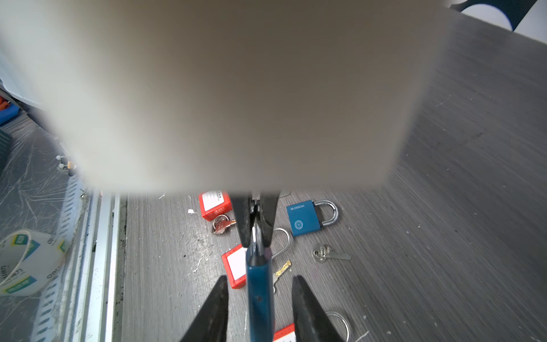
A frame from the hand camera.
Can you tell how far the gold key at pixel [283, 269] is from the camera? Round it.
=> 23 cm
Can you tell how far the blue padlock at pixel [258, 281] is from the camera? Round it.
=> 10 cm
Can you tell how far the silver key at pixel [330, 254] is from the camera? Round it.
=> 22 cm
